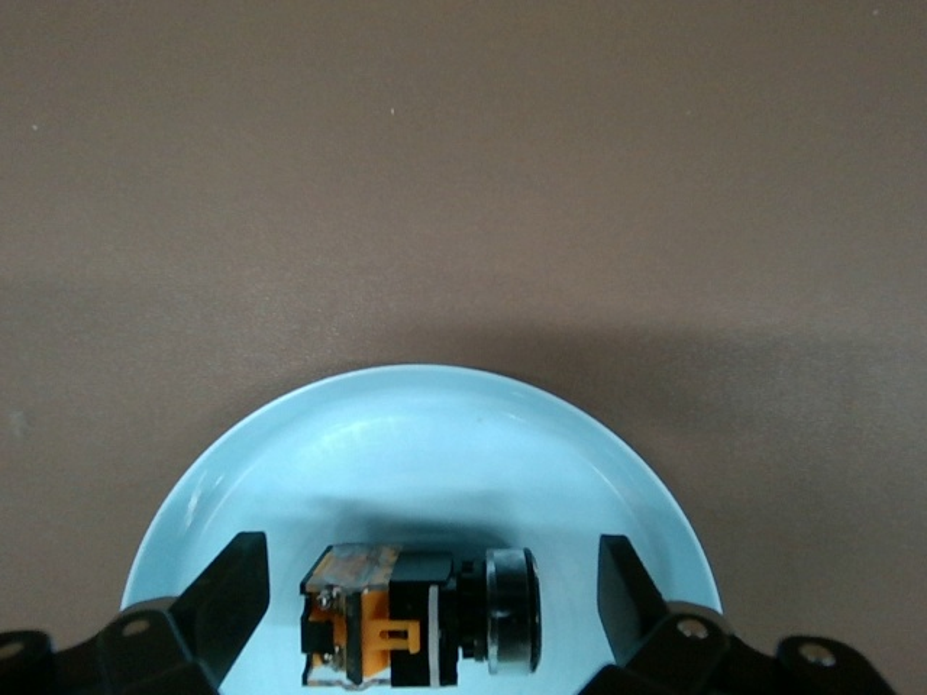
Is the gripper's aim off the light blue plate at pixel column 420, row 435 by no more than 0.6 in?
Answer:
nope
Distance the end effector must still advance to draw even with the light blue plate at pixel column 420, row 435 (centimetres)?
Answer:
1.7 cm forward.
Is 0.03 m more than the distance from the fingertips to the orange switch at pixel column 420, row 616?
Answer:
yep
